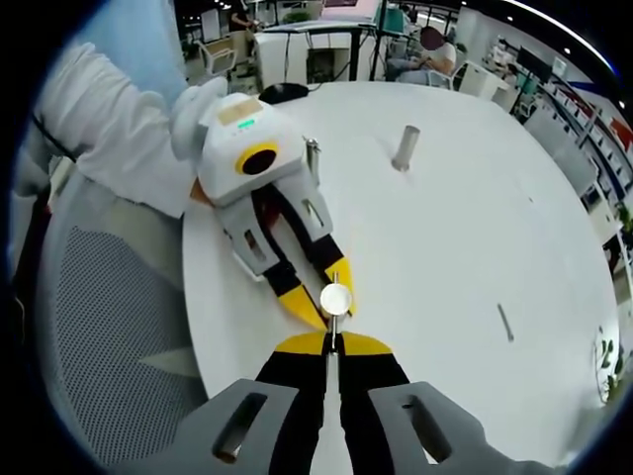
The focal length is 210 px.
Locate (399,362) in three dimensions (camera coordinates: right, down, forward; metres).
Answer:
(0.064, 0.109, 0.157)

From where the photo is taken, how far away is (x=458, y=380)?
0.14m

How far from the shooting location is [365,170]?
26.3cm

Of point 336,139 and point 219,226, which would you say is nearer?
point 219,226

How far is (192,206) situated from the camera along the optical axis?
0.759 feet

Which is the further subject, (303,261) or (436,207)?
(436,207)

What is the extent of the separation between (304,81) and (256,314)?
6.270ft

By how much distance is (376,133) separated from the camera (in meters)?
0.31

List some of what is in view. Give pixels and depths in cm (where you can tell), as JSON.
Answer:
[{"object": "loose cotter pin", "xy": [504, 323]}, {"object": "upright metal pin", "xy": [336, 299], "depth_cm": 12.1}, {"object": "mesh chair", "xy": [100, 327]}]

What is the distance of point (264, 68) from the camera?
1.33m

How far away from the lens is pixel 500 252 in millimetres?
211

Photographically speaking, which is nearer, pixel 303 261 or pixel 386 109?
pixel 303 261

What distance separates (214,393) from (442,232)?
0.30 meters

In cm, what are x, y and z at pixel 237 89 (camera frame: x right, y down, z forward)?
(-117.6, -197.3, 201.4)

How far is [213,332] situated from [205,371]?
42 millimetres

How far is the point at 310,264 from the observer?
0.654 feet

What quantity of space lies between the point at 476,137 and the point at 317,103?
0.37 metres

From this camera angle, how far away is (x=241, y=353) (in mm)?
156
